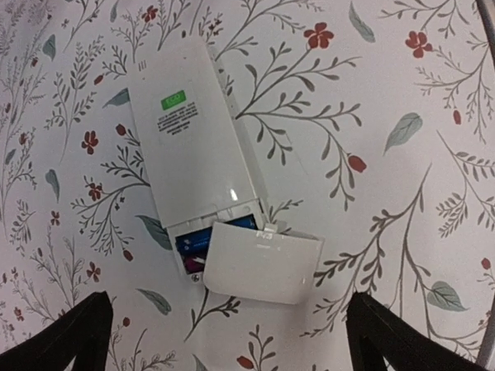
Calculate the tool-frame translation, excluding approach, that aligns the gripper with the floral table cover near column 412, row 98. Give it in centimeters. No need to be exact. right: 10 cm, up: 7 cm
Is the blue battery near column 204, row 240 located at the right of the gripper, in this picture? no
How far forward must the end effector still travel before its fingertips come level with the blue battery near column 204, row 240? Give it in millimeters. about 51 mm
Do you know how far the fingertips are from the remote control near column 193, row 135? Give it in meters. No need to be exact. about 0.09 m
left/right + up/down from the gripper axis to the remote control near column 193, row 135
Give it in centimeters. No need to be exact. left: 2 cm, up: 4 cm
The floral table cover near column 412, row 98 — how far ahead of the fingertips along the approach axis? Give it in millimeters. about 74 mm
